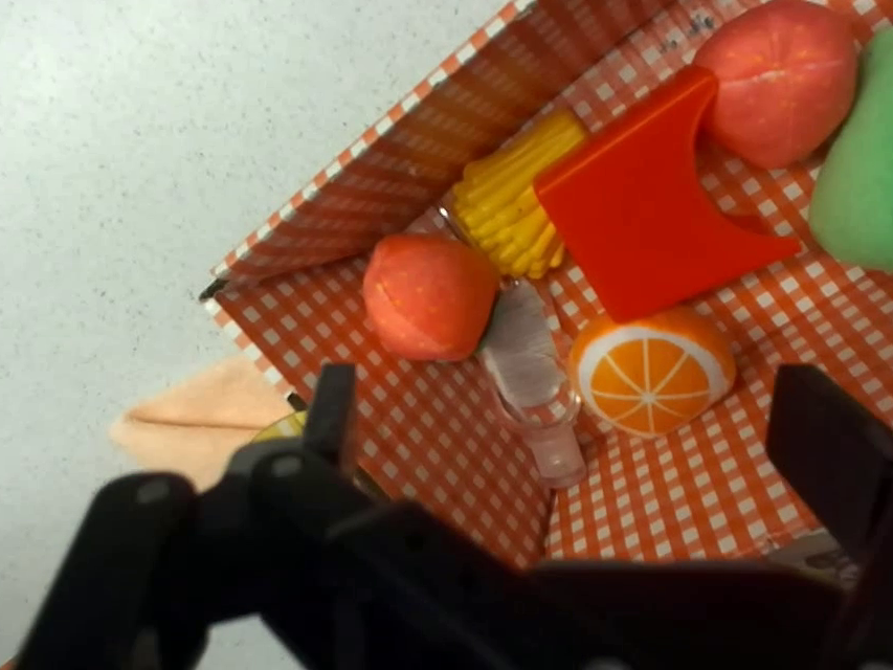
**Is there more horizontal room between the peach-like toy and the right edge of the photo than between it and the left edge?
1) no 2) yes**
1

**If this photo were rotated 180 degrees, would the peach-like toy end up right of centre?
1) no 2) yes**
1

